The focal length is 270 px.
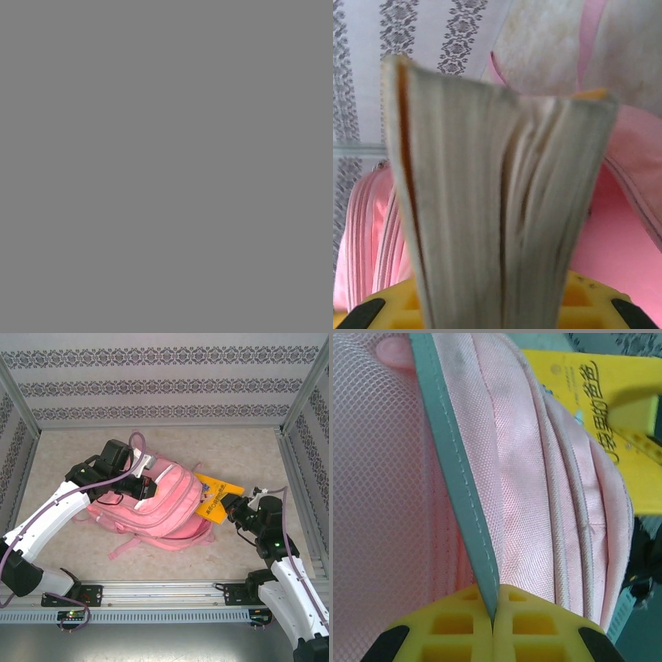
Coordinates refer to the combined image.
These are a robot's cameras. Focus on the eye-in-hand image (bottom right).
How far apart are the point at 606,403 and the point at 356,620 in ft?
0.802

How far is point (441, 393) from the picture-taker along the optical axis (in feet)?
0.283

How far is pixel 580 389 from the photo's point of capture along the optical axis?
9.42 inches

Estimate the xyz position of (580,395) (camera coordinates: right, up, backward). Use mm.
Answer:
(73, 90, -239)

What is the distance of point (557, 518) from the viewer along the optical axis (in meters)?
0.131

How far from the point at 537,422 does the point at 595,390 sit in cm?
14.5

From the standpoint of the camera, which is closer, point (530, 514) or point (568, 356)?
point (530, 514)

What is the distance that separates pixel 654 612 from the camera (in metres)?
0.534

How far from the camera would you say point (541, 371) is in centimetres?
23.6

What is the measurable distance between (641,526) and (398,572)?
55.1 centimetres

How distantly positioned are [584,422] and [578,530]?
127 mm

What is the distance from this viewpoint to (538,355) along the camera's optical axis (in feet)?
0.782

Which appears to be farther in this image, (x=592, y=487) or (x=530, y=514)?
(x=592, y=487)

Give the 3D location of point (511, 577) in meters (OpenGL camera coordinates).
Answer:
(0.006, -0.034, -0.115)

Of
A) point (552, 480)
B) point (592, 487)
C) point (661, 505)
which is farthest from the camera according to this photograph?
point (661, 505)

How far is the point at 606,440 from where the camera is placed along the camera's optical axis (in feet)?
0.775

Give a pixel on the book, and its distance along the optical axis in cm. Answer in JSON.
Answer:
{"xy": [633, 374], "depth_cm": 24.8}

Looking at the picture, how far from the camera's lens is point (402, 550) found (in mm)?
109
